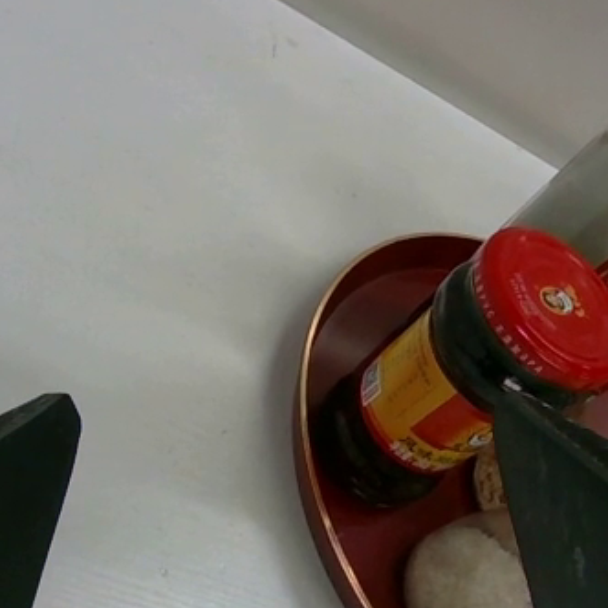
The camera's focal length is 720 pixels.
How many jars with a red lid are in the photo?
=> There is one jar with a red lid.
If the end effector travels 1 centimeter straight along where it's pointed, does it stop short of the spot at (467,594)? Answer yes or no.
=> Yes
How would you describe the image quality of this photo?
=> Slightly soft and grainy
Would lining up on the spot at (467,594) mean heading right? Answer yes or no.
=> Yes
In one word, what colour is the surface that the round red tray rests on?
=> White
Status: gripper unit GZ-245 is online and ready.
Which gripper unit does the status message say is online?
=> The gripper unit that is online is GZ-245.
How much lateral travel brings the tool tip in line with the red-capped jar at (548,312) (centimeters)? Number only. Count right as positive.
=> 8.9
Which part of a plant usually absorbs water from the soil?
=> The roots usually absorb water from the soil.
